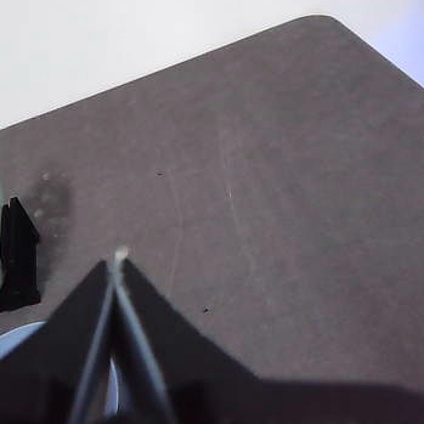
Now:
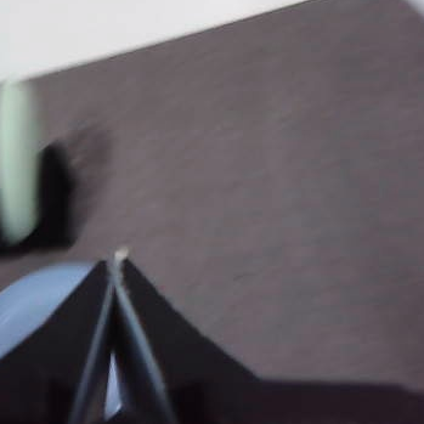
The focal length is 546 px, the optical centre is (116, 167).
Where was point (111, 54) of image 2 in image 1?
[65, 104]
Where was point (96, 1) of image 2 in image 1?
[45, 56]
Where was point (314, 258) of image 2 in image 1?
[276, 284]
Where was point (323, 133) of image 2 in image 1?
[273, 161]
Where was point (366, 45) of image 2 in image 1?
[304, 74]
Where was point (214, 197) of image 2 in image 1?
[176, 234]
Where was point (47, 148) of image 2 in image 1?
[8, 204]
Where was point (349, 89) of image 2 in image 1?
[292, 117]
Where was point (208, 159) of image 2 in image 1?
[167, 198]
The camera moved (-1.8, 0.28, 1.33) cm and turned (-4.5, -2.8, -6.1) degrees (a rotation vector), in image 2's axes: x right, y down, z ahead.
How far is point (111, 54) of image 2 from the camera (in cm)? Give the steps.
Match in image 1: (65, 104)
Lens distortion: small
With the camera's turn undone = (65, 104) rotated by (4.5, 2.8, 6.1) degrees = (101, 57)
Shift in x = 101 - 111 = -10 px
Pixels from centre = 101 - 116 = -15 px
Depth = (focal length × move right - pixels from centre × move ahead) / shift = (546 × (-1.8) - (-15) × 1.33) / (-10) = (-982.8 - (-19.95)) / (-10) = -962.85 / (-10) = 96.3 cm
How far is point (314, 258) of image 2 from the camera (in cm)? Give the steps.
Match in image 1: (276, 284)
Lens distortion: small
With the camera's turn undone = (276, 284) rotated by (4.5, 2.8, 6.1) degrees = (292, 259)
Shift in x = 292 - 314 = -22 px
Pixels from centre = 292 - 116 = 176 px
Depth = (focal length × move right - pixels from centre × move ahead) / shift = (546 × (-1.8) - 176 × 1.33) / (-22) = (-982.8 - 234.08) / (-22) = -1216.88 / (-22) = 55.3 cm
